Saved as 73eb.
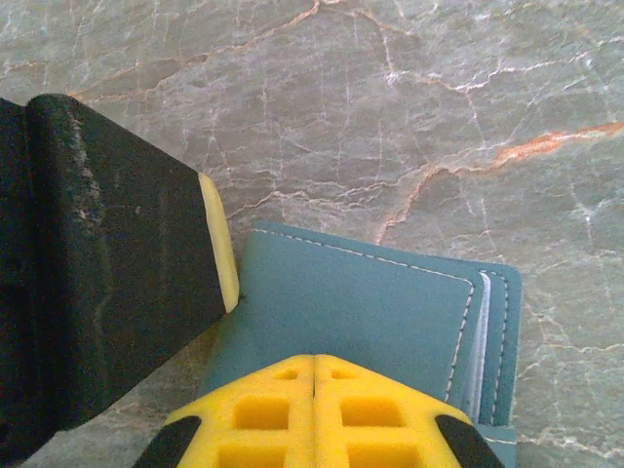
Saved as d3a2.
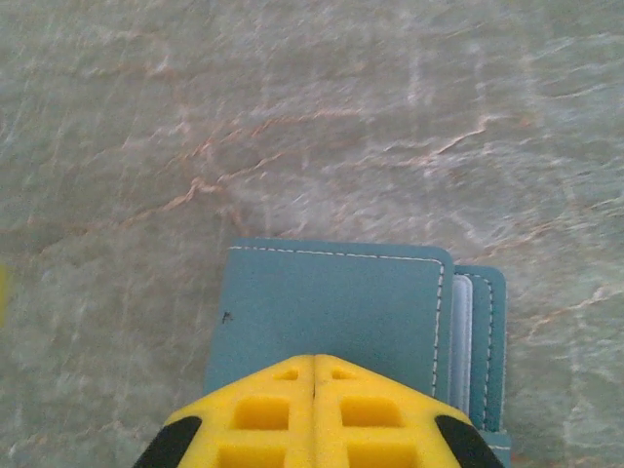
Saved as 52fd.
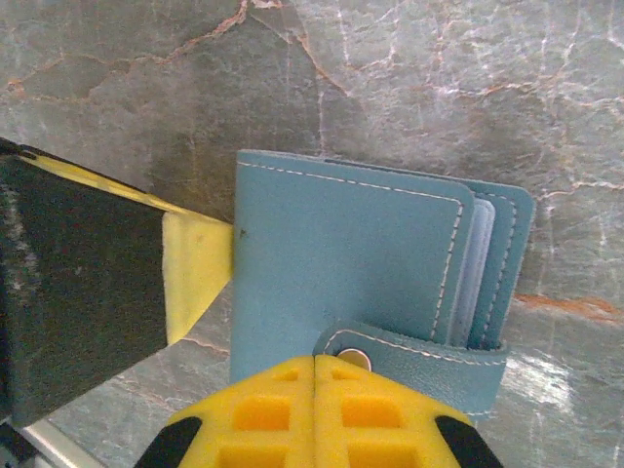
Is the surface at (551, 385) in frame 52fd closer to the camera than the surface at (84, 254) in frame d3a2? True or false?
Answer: True.
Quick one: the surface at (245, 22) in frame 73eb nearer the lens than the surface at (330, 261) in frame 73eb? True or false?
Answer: False.
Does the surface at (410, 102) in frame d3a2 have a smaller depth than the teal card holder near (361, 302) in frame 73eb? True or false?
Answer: False.
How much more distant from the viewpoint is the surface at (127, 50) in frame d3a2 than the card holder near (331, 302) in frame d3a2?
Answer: 8.3 centimeters.
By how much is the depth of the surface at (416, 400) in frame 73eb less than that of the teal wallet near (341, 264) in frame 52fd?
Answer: 3.4 centimeters.
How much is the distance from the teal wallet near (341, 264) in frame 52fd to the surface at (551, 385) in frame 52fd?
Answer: 6.9 centimeters.
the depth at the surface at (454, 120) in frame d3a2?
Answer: 12.3 centimeters.
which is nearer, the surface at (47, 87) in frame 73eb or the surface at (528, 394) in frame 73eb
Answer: The surface at (528, 394) in frame 73eb.
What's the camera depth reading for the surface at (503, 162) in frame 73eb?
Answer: 12.1 centimeters.
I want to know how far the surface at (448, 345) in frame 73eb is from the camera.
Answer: 9.0 centimeters.
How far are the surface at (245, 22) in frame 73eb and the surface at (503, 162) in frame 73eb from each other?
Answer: 12.6 centimeters.
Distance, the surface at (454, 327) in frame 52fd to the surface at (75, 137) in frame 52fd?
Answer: 16.5 centimeters.
